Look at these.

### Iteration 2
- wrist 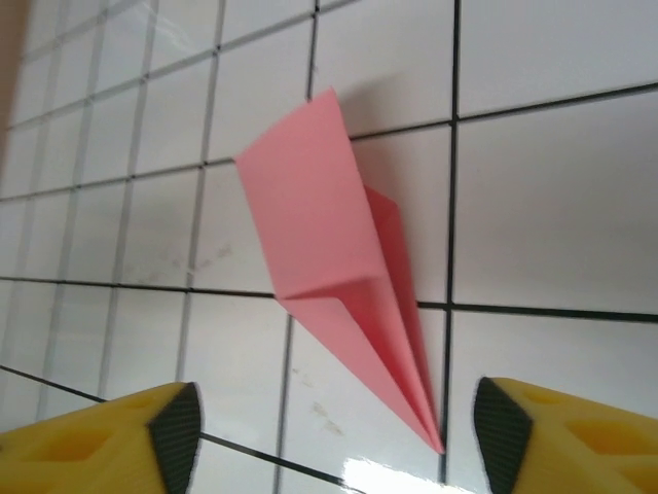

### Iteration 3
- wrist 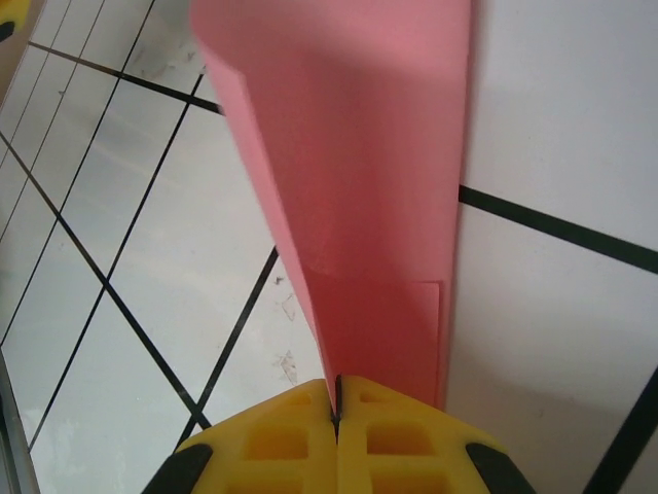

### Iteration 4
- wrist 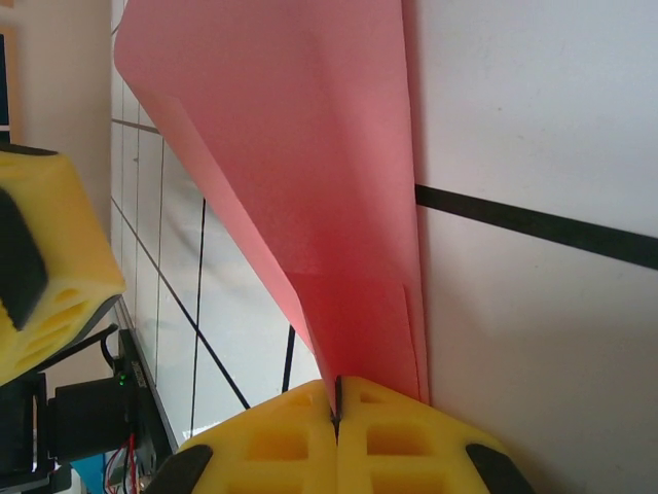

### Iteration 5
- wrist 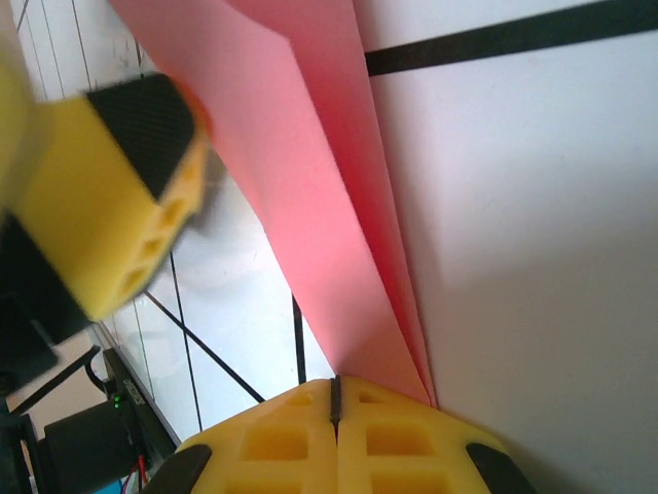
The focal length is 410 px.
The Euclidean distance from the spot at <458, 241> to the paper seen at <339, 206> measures 23 mm.
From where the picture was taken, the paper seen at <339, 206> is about 77 mm away.
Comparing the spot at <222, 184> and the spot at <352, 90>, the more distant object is the spot at <222, 184>.
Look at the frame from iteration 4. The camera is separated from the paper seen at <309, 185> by 96 mm.
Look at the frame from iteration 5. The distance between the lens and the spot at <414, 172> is 68 mm.
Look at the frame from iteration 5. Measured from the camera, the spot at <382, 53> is 67 mm away.
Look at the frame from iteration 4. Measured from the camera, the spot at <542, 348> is 64 mm away.
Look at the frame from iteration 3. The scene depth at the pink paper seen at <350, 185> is 112 mm.
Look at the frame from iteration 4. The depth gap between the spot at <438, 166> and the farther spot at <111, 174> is 468 mm.
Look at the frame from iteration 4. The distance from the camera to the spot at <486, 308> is 72 mm.
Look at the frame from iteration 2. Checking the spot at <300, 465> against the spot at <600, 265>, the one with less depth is the spot at <600, 265>.
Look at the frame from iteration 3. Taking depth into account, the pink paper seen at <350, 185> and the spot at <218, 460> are 75 mm apart.
